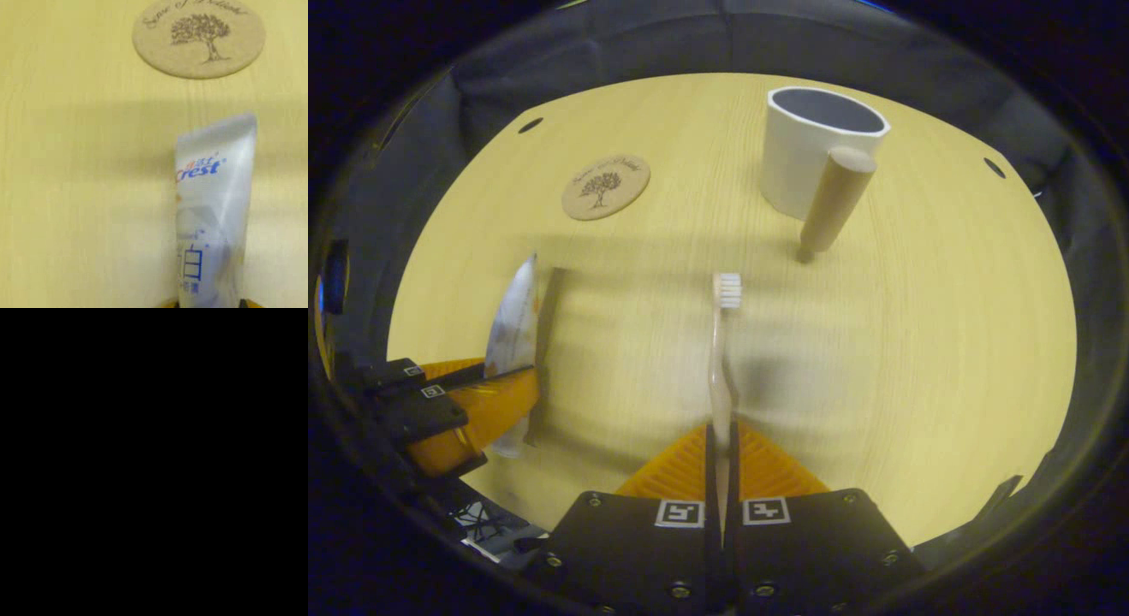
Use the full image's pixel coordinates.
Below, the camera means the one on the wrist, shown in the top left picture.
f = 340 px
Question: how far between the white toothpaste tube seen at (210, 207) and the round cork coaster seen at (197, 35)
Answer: Approximately 16.6 cm

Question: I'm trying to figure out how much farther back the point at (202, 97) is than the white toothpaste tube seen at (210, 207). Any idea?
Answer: Approximately 9.2 cm

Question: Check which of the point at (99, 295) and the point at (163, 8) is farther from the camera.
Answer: The point at (163, 8)

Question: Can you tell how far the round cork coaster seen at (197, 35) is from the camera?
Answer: Approximately 22.6 cm

